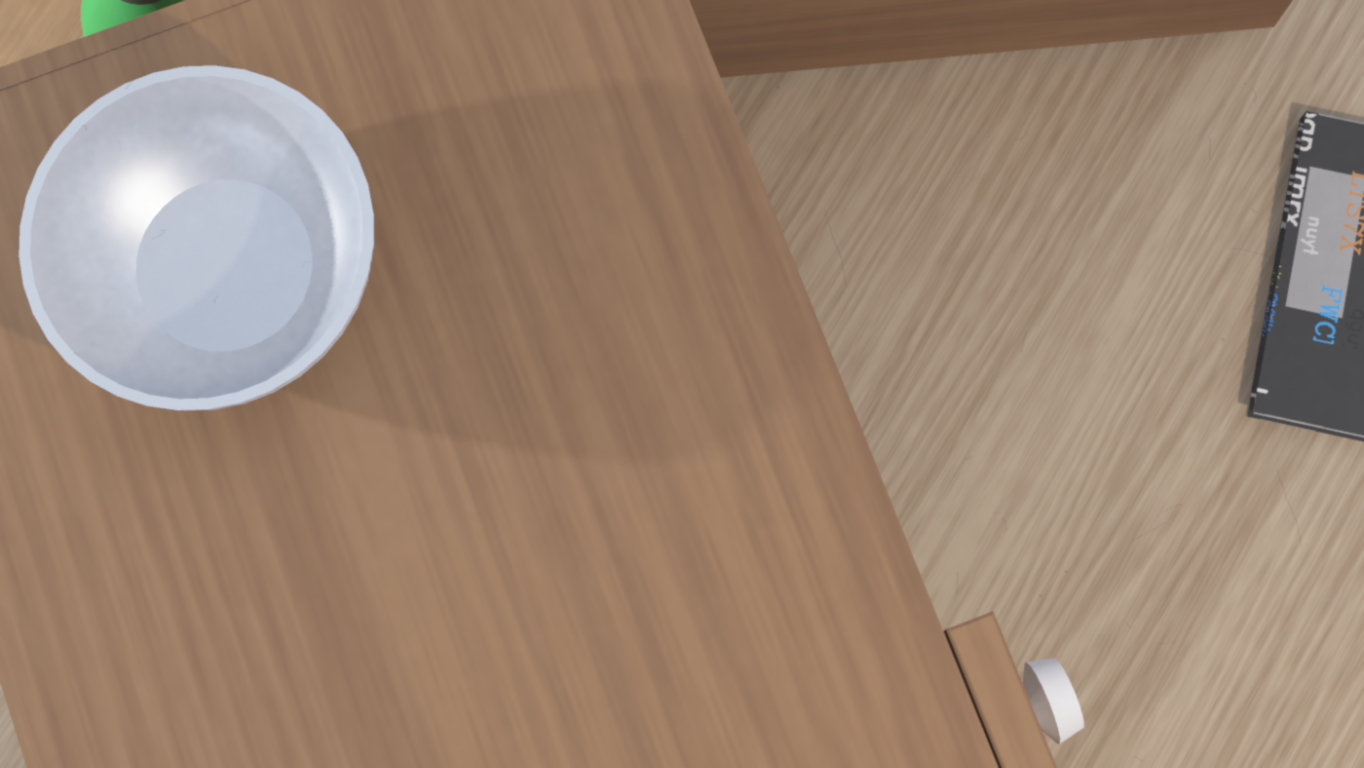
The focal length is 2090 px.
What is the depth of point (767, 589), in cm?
57.6
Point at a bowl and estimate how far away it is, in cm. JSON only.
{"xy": [197, 238], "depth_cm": 59.5}
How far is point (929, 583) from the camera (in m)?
0.784
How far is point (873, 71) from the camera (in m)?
0.823
